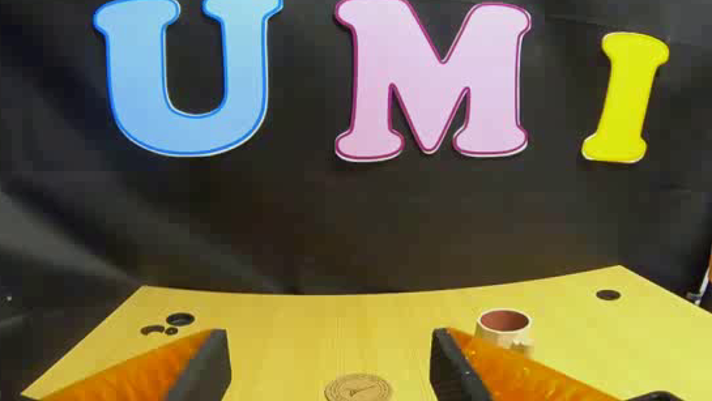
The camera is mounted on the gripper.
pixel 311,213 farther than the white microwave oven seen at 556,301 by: No white microwave oven in this image
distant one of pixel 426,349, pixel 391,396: Pixel 426,349
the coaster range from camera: 516 mm
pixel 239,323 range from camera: 680 mm
